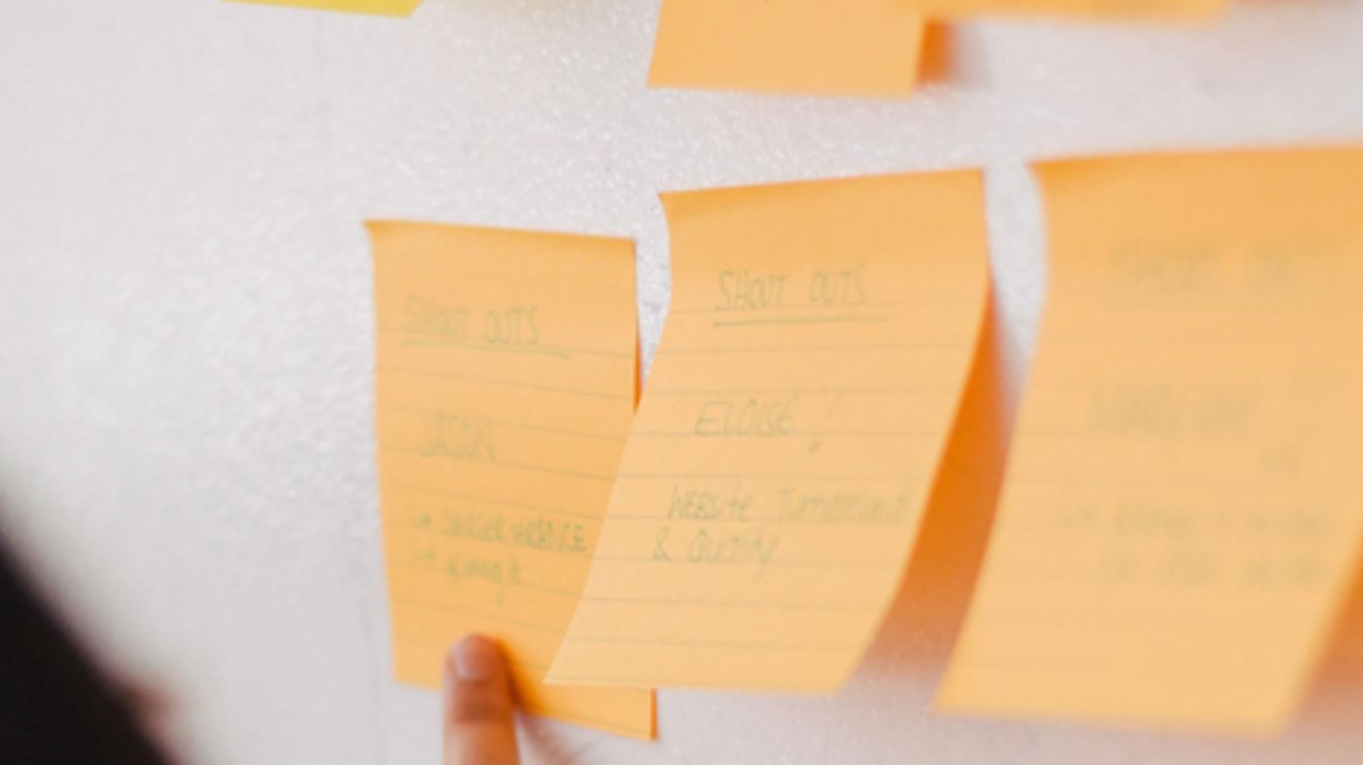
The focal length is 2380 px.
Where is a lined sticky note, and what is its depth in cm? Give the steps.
Position in the image: (1200, 435)
Edges: (1088, 716), (1311, 153)
Apparent size = √((1311 - 1088)² + (716 - 153)²) = 606 px
Actual size ≈ 9.9 cm
Depth = focal length · actual size / apparent size = 2380 · 9.9 / 606 = 38.9 cm
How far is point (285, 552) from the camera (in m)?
0.539
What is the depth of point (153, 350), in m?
0.555
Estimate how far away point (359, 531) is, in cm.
52.5
